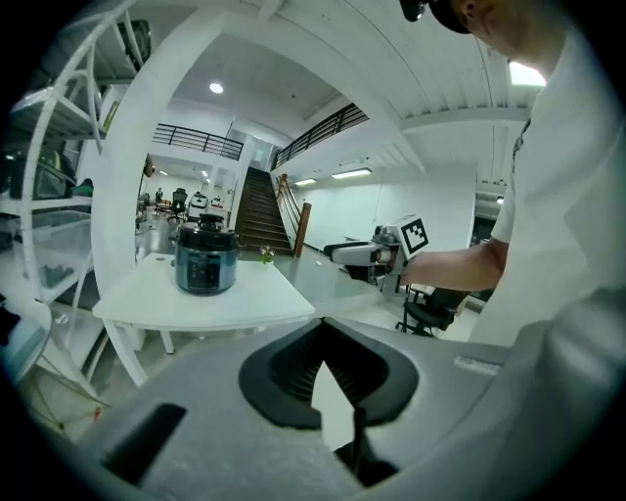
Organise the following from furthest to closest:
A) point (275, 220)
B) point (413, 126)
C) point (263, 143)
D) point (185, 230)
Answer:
point (263, 143)
point (275, 220)
point (413, 126)
point (185, 230)

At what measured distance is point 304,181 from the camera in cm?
488.1

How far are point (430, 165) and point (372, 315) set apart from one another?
9.963ft

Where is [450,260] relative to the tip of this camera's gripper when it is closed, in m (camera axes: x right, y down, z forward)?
(0.261, -0.027, 0.127)

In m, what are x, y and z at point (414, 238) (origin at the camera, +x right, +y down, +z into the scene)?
(0.175, -0.017, 0.237)

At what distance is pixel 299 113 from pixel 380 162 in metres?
5.645

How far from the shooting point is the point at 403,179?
2.773 meters

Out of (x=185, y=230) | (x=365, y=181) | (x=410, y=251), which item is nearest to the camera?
(x=410, y=251)

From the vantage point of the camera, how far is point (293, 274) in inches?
93.54

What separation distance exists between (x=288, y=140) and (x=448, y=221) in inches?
281.98

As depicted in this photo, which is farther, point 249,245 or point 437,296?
point 249,245

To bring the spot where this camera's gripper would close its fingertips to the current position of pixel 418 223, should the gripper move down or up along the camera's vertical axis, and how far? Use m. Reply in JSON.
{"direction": "up", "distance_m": 0.098}

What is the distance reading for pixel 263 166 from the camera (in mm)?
6373

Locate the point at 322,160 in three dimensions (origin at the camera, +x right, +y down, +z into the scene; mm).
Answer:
(144, -2295, 3572)

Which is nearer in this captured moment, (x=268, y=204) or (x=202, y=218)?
(x=202, y=218)

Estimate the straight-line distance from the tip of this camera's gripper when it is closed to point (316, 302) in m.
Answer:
1.667

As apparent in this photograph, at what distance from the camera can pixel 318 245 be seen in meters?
4.780

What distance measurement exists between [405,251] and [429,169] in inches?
130.92

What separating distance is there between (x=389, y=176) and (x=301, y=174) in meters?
3.130

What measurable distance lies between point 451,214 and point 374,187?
6.118 ft

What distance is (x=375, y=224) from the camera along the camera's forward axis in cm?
327.3

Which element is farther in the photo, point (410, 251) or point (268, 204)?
point (268, 204)

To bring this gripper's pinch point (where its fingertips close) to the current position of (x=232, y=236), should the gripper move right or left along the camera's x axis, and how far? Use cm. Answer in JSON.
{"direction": "left", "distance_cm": 33.1}

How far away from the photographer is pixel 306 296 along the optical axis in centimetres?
174.4

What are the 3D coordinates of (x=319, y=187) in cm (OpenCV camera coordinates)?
(9.1, -215.7, 504.5)

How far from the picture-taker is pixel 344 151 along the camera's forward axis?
2739 mm

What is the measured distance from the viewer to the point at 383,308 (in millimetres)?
2357
